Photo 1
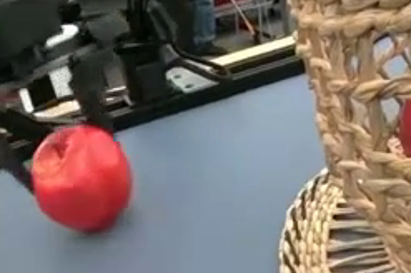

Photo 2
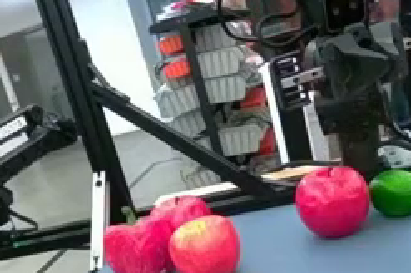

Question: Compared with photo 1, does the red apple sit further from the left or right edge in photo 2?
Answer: left

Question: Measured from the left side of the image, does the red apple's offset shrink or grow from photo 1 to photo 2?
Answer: grow

